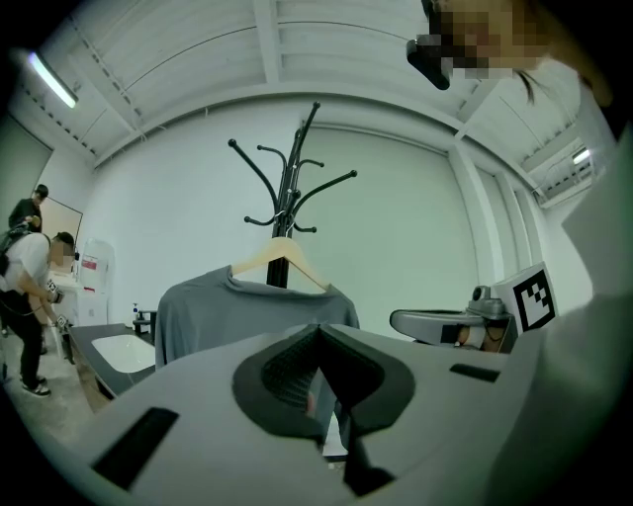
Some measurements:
Is the surface at [386, 175] farther from the camera than the shirt at pixel [223, 311], or is it the other way around?
Answer:
the surface at [386, 175]
Camera distance of the surface at [213, 266]? Measure in cm.
Answer:
70.5 centimetres
Does the surface at [406, 163] sit beyond the 70 centimetres mark from the camera?
Answer:
yes
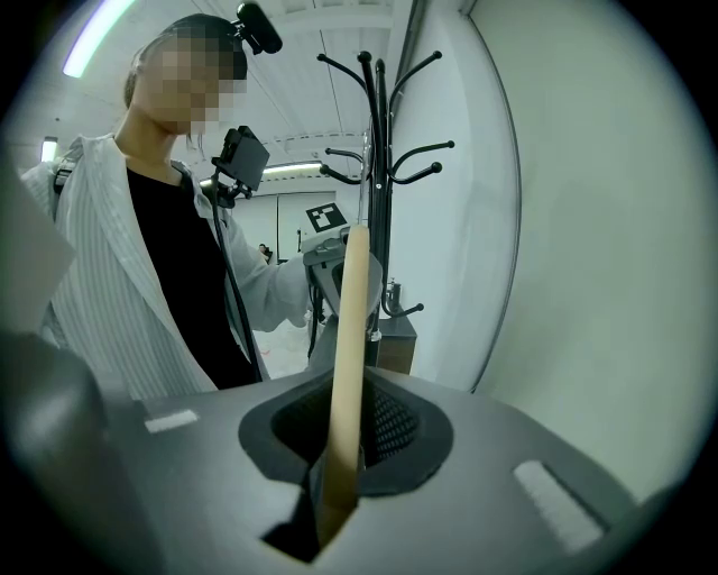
Is the surface at [303, 228] farther from the camera than the coat rack at pixel [379, 169], or is it the other way around?
Answer:
the coat rack at pixel [379, 169]
Camera distance of the surface at [358, 144]? Measure in cm.
Answer:
221.5 centimetres
Does the surface at [350, 388] sit beyond the 10 centimetres mark from the camera?
Answer:
no
